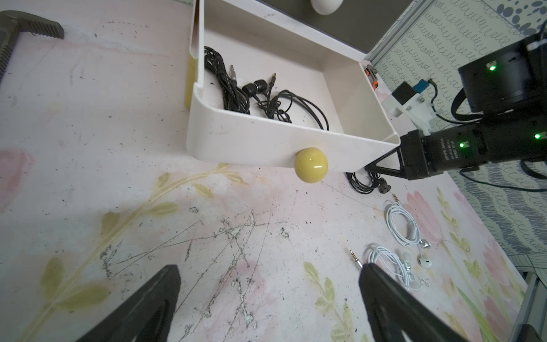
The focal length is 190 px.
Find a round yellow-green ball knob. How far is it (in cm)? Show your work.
Pixel: (310, 160)
Edge pixels: (306, 148), (315, 182)
Apparent size = √((315 - 306)² + (182 - 148)²) = 35 px
True size ≈ 2.8 cm
Depth = focal length × true size / apparent size = 190 × 2.8 / 35 = 15.2 cm
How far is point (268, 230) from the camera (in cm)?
23.3
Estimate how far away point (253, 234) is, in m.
0.22
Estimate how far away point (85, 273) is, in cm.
15.1
